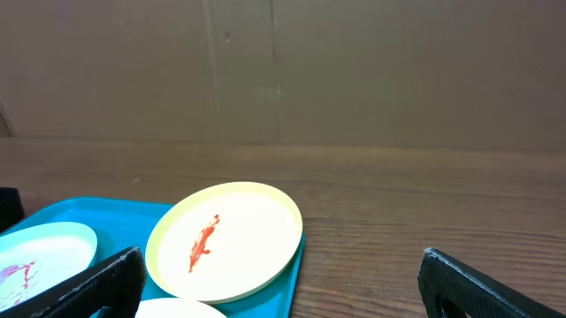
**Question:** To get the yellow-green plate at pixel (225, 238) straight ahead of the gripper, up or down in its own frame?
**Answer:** Down.

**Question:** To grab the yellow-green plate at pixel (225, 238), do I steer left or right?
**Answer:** Left!

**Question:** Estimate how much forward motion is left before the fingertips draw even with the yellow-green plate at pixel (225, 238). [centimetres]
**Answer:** 22.1 centimetres.

